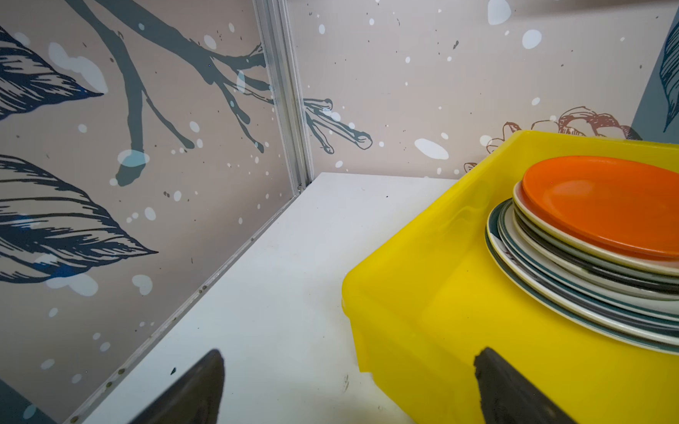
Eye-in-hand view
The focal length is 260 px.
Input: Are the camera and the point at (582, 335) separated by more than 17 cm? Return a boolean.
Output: true
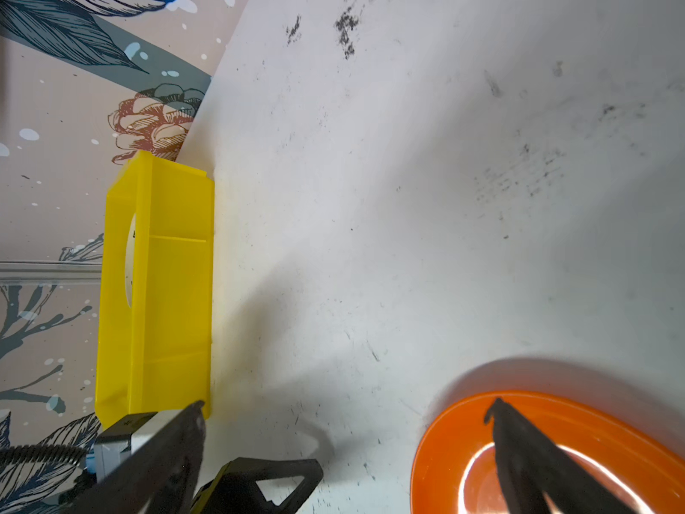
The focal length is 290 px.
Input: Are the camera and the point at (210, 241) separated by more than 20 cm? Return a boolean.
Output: true
